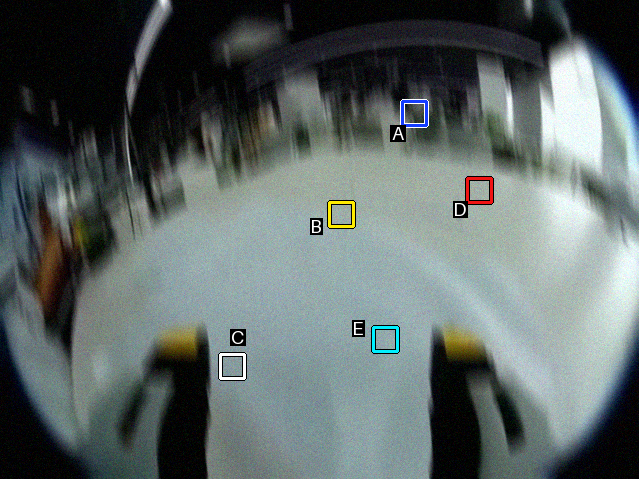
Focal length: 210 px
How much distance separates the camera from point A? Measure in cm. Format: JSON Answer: {"answer_cm": 172.4}
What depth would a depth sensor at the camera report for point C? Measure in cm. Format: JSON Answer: {"answer_cm": 13.5}
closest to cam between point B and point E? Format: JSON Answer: {"answer": "point E"}
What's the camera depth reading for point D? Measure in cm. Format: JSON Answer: {"answer_cm": 35.2}
